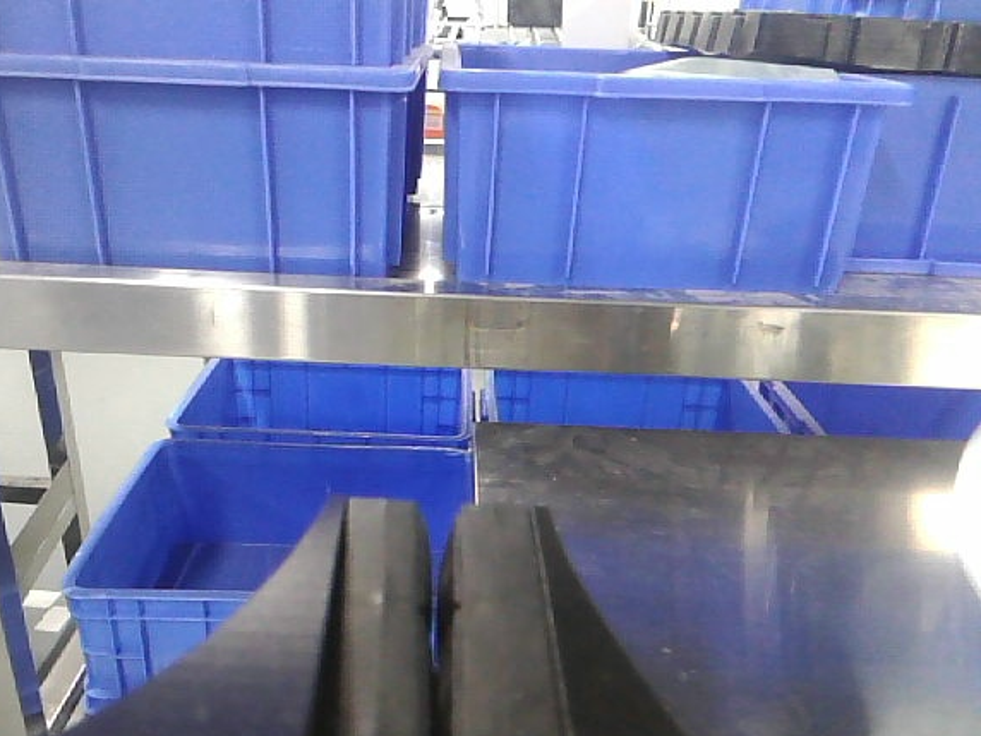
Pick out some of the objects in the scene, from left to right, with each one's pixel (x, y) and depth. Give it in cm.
blue plastic crate: [198, 527], 116.1 cm
blue plastic crate: [239, 400], 144.8 cm
blue plastic crate: [415, 131], 73.6 cm
blue plastic crate: [566, 168], 65.5 cm
blue plastic crate: [573, 398], 141.4 cm

